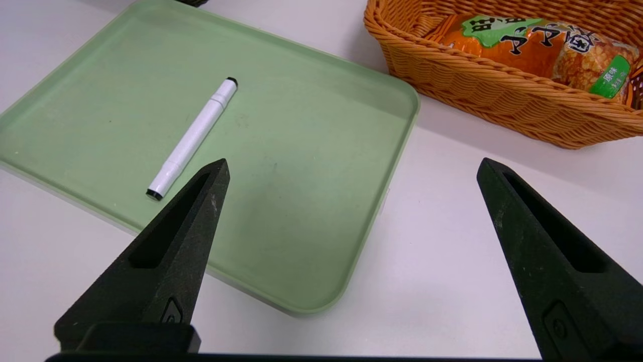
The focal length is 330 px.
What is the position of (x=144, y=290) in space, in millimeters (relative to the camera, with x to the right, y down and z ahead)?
(-36, 22, 65)

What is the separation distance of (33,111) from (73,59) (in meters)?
0.074

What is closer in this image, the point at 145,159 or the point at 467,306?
the point at 467,306

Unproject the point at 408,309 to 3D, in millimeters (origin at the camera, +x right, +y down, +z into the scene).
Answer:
(69, 103, 266)

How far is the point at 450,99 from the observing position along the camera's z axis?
14.15 inches

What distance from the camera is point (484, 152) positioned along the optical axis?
0.340 meters

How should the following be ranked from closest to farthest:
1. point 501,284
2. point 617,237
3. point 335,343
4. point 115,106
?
point 335,343 < point 501,284 < point 617,237 < point 115,106

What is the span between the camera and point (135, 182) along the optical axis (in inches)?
12.15

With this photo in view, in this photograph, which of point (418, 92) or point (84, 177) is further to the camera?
point (418, 92)

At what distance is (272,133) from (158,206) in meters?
0.129

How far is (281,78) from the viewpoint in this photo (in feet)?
1.228

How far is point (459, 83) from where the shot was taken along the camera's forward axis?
1.049 ft

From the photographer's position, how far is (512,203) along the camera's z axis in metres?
0.094

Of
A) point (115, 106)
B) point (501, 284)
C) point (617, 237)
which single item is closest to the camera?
point (501, 284)

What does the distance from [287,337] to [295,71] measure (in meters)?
0.281

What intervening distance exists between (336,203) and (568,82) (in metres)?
0.243

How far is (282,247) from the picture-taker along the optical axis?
28.5 cm

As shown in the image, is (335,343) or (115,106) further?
(115,106)

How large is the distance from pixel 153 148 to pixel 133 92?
82 mm

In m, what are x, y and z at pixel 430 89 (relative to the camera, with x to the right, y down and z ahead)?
(0.117, -0.103, 0.358)

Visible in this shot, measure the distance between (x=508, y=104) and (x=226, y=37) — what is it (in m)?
0.331

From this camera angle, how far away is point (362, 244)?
285 mm

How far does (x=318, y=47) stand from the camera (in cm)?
40.3
